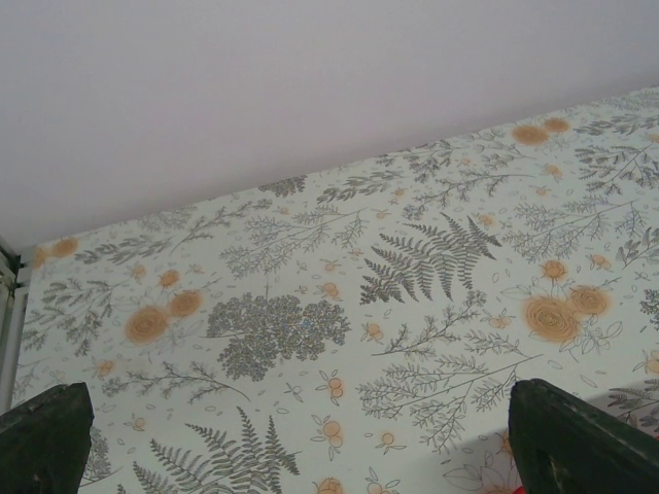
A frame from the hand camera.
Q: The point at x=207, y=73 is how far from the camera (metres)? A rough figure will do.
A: approx. 0.43 metres
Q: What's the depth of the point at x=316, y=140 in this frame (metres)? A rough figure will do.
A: approx. 0.52 metres
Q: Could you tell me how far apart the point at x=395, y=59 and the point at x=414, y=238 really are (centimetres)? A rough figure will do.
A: approx. 19 centimetres
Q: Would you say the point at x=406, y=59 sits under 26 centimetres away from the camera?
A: nope
